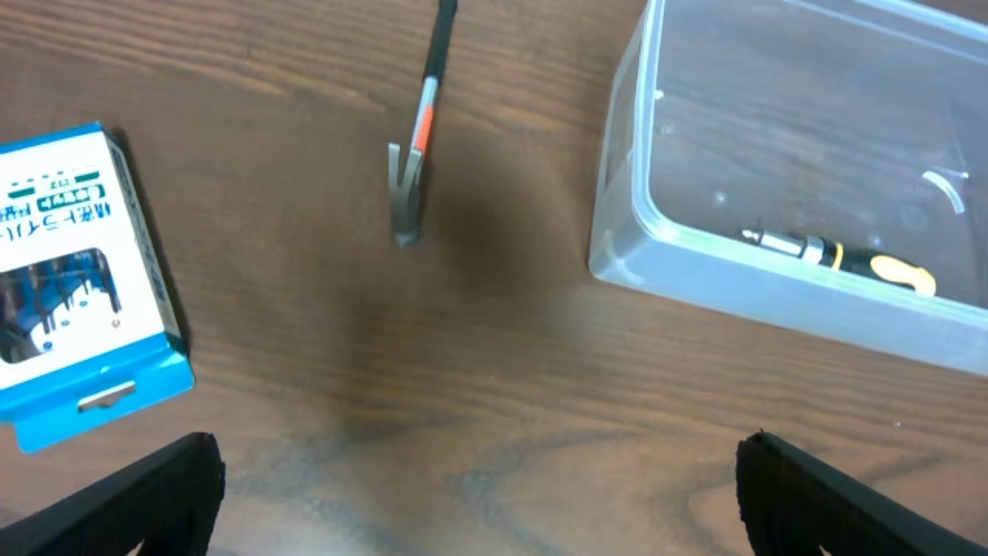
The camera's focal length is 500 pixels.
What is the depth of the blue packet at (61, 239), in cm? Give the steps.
Real size: about 14.8 cm
Opposite edges: (38, 137), (104, 423)
Apparent size = sqrt((104 - 38)^2 + (423 - 137)^2) = 294 px
Distance = focal length * real size / apparent size = 500 * 14.8 / 294 = 25.2 cm
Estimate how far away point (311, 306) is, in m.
0.270
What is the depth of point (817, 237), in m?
0.338
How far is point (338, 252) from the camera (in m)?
0.282
